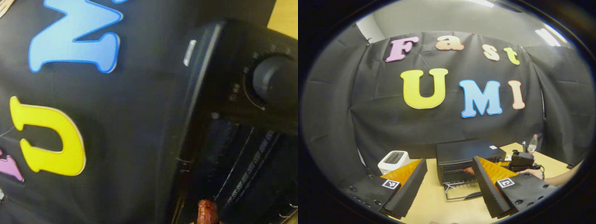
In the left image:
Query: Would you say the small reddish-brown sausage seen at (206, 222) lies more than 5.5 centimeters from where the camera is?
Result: yes
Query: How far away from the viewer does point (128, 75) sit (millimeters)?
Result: 445 millimeters
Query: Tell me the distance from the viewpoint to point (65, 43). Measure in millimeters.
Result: 426 millimeters
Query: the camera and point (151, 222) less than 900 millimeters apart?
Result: yes
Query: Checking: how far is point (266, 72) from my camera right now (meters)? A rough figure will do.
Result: 0.09 meters
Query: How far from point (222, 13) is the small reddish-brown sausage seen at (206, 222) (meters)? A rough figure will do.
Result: 0.43 meters
